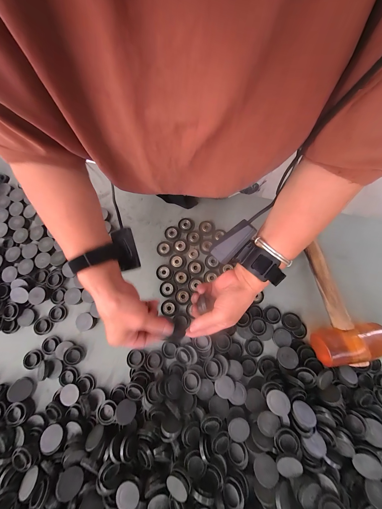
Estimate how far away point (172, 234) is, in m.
0.39
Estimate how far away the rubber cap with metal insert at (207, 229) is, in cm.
39.8
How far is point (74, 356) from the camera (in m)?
0.34
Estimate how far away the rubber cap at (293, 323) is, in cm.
34.3
